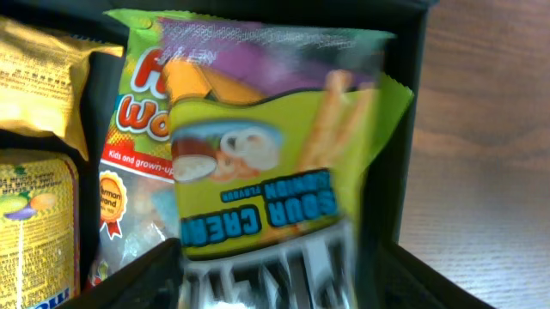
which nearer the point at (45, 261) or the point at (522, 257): point at (45, 261)
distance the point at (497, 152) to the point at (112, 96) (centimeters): 27
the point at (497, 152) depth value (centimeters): 22
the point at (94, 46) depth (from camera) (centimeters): 12
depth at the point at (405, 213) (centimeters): 21
